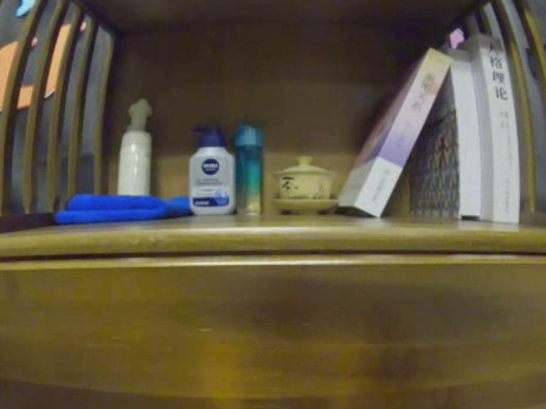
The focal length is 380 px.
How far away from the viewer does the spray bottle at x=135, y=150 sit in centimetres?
~52.1 cm
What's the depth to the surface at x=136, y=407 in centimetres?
~14.2 cm
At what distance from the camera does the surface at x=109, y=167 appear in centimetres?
~56.8 cm
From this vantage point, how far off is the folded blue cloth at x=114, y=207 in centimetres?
~41.5 cm
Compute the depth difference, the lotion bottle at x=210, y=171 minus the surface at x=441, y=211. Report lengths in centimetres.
~9.3 cm
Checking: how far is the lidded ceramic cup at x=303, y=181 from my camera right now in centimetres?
~48.3 cm
